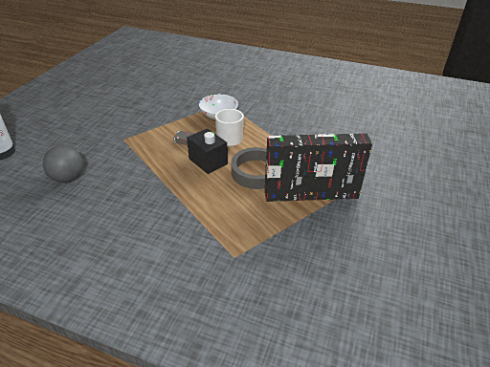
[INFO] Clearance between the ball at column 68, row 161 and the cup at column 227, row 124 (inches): 10.3
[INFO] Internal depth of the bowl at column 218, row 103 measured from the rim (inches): 1.2
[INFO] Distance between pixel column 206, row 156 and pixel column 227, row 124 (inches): 3.8
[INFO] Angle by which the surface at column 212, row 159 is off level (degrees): 90
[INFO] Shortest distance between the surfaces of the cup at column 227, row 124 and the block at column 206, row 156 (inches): 1.2
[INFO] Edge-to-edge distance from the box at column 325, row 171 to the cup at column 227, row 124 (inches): 5.9
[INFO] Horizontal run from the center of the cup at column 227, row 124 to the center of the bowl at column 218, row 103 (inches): 3.5
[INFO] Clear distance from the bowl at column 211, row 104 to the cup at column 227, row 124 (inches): 0.7
